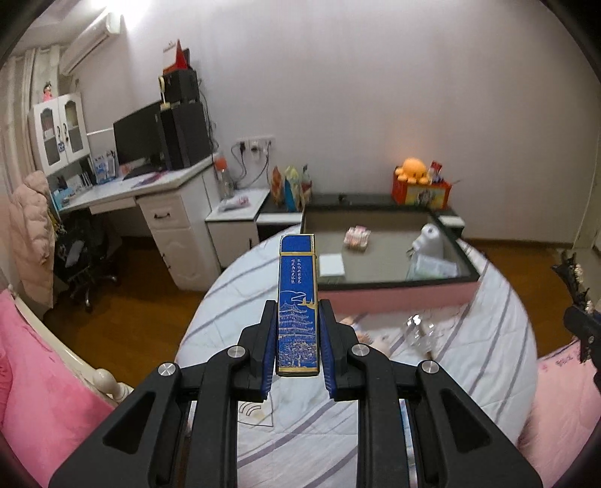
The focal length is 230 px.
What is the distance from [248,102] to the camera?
1.175m

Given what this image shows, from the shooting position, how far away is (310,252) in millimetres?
129

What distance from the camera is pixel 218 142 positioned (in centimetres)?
134.3

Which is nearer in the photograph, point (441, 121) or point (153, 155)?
point (441, 121)

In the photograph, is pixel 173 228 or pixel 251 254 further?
pixel 173 228

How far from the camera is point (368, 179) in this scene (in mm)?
1373

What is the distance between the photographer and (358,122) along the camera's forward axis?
1179 mm

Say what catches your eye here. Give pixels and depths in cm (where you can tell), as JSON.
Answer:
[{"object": "round bed", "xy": [488, 368]}, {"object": "long blue box", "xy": [298, 300], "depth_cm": 11.3}]

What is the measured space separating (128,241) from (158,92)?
5.119ft

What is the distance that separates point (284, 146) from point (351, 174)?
0.446 metres

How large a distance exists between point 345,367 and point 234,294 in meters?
0.310

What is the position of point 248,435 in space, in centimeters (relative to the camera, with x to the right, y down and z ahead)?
(-4.9, 19.8, 18.1)

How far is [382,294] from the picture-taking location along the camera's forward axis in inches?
11.31

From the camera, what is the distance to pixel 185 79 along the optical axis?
0.923 metres

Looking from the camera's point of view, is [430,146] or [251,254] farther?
[430,146]

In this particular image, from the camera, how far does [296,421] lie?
19.4cm

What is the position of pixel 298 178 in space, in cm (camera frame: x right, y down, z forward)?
(1.6, -37.5, 122.5)

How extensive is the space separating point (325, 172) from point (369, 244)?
1.055 meters
